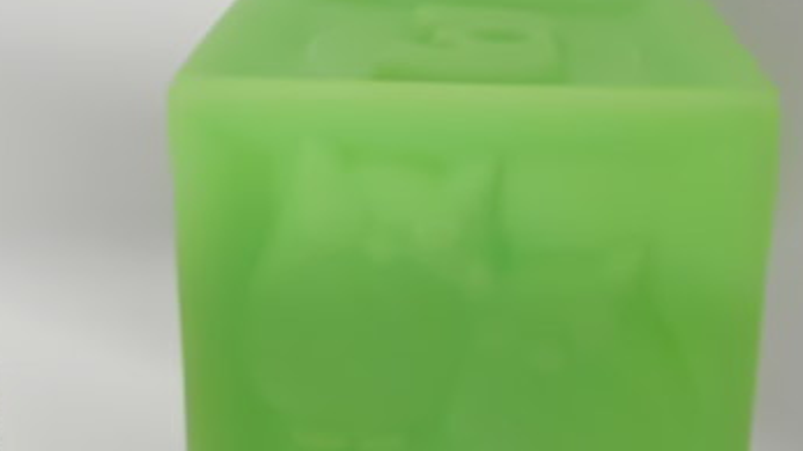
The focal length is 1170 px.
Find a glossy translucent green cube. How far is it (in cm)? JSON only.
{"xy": [477, 186], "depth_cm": 10.7}
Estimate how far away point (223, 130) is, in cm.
10.5
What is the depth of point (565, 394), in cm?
11.3
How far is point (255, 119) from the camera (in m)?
0.105
